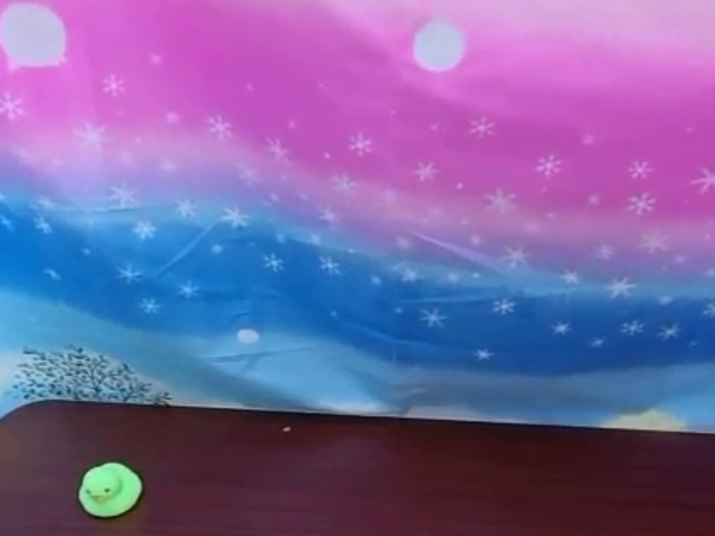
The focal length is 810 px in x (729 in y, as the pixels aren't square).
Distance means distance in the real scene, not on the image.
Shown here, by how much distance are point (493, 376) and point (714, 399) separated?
196 millimetres

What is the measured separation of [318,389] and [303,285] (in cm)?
11.7

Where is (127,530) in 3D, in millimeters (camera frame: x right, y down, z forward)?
(-180, 226, 617)

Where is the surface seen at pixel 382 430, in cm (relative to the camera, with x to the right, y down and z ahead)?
(2.2, 16.2, 71.3)

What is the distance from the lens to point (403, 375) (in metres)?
0.65

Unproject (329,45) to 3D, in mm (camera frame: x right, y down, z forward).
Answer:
(-14, -131, 472)

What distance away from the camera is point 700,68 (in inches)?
17.13

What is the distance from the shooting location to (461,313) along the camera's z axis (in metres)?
0.58

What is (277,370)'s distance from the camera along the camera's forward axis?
688mm

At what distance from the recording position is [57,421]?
0.76 meters

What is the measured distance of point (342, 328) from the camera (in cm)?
63.8

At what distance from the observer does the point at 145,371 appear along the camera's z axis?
0.73 meters

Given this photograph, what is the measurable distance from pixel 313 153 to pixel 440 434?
0.31 metres

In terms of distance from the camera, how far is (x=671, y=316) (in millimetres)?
562

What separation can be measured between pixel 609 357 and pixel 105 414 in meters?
0.47

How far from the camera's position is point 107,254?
2.005 ft
